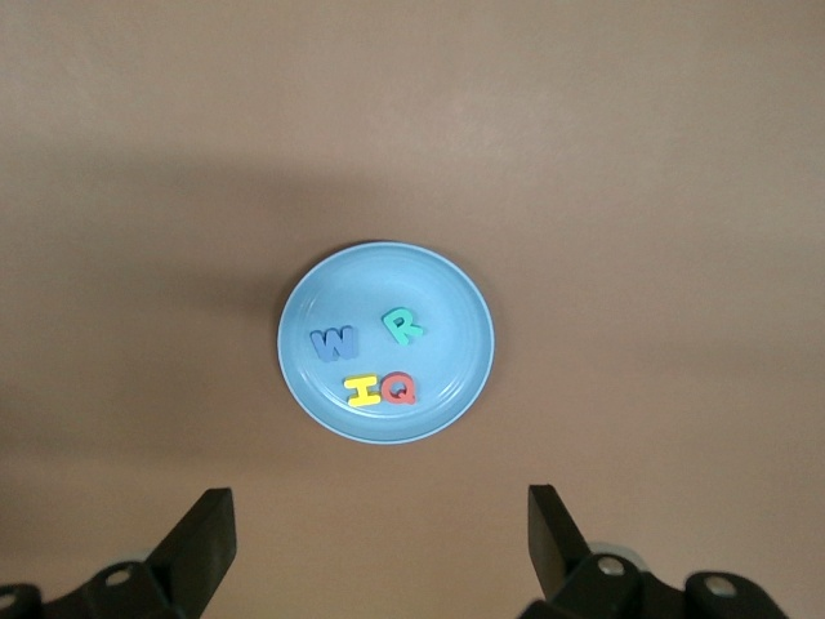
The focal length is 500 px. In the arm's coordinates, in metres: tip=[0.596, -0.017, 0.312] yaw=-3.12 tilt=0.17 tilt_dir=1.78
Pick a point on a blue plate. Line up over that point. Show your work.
Blue plate: pixel (374, 276)
Where the gripper would land: (389, 284)
Error right in the image ≈ -0.013 m
Error up in the image ≈ 0.007 m
Image right, in the arm's axes = (cos(yaw), sin(yaw)) = (cos(-3.12), sin(-3.12)) = (-1.000, -0.022)
Image up, in the arm's axes = (-sin(yaw), cos(yaw)) = (0.022, -1.000)
Move = error right × image right + error up × image up = -0.013 × (-1.000, -0.022) + 0.007 × (0.022, -1.000) = (0.013, -0.007) m
Target = tip + move = (0.596, -0.017) + (0.013, -0.007) = (0.609, -0.024) m
Length of the move = √(0.013² + (-0.007)²) = 0.015 m
Lined up already (within 0.02 m)? 0.015 < 0.02, so yes
